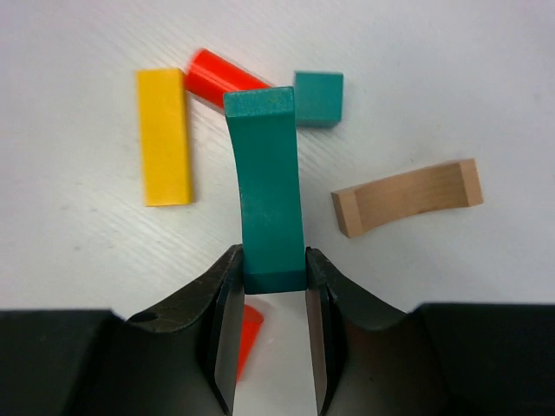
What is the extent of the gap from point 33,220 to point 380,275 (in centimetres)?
21.0

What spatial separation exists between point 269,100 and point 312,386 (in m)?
0.174

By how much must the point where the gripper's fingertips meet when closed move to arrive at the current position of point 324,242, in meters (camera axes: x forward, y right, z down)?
(0.055, 0.030, 0.000)

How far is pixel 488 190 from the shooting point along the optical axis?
0.203 meters

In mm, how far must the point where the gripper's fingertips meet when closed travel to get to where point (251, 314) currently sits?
64

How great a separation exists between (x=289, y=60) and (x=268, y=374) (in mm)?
189

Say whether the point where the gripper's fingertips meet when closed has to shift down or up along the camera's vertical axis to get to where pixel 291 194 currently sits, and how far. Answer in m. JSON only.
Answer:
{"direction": "up", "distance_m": 0.026}

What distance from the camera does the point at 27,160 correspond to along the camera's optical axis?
0.199 meters

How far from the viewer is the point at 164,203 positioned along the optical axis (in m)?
0.189

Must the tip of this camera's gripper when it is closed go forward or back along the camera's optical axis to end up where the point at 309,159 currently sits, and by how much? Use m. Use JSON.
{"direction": "forward", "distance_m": 0.052}

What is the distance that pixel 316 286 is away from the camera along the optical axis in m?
0.098

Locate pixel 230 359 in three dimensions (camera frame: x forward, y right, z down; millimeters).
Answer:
(101, -13, 45)

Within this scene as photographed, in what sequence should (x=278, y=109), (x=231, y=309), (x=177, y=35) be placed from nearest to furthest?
(x=231, y=309), (x=278, y=109), (x=177, y=35)

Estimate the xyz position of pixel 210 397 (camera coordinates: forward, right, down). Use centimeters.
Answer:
(7.5, -1.4, 4.2)

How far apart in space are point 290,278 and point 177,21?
0.527 feet

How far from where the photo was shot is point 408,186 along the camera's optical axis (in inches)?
7.61

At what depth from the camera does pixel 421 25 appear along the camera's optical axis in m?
0.196

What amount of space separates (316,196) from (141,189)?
10.3 centimetres

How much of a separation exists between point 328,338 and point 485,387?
0.050 m

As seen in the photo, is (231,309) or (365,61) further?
(365,61)

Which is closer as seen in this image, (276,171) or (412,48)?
(276,171)

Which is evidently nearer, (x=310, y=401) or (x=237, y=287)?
(x=237, y=287)

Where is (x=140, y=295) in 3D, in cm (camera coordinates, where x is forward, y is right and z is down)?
(20.5, -8.1, 5.3)

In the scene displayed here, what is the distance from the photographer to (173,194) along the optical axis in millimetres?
189

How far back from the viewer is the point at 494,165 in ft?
0.662

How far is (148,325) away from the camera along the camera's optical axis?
0.216ft

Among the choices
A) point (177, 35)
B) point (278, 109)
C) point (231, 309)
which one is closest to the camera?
point (231, 309)
